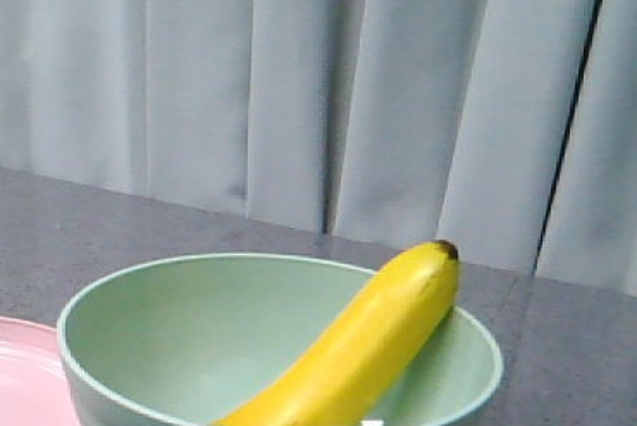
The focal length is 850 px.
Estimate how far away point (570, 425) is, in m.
0.522
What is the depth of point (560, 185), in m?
0.733
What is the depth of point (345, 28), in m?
0.776
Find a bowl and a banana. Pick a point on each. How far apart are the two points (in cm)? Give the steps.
Bowl: at (169, 342), depth: about 46.4 cm
Banana: at (321, 395), depth: about 39.7 cm
Offset in the image plane: about 7.9 cm
Depth offset = 46.4 - 39.7 = 6.7 cm
Total distance = sqrt(offset in the image plane^2 + depth offset^2) = sqrt(7.9^2 + 6.7^2) = 10.4 cm
